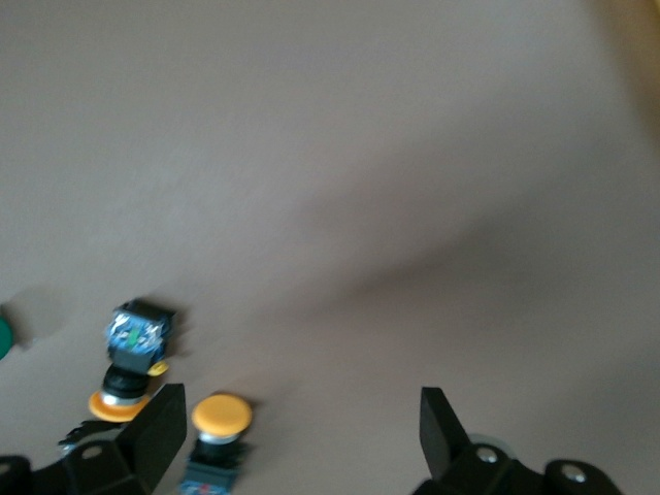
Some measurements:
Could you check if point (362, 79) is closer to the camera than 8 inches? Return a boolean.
False

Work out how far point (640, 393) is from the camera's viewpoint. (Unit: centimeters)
I'd say 30.0 centimeters.

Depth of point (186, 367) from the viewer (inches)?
About 11.7 inches.

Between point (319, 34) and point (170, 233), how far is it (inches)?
Around 6.6 inches, point to point.

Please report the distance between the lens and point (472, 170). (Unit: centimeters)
Approximately 27.2 centimeters.

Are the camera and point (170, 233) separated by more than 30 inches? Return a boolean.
False

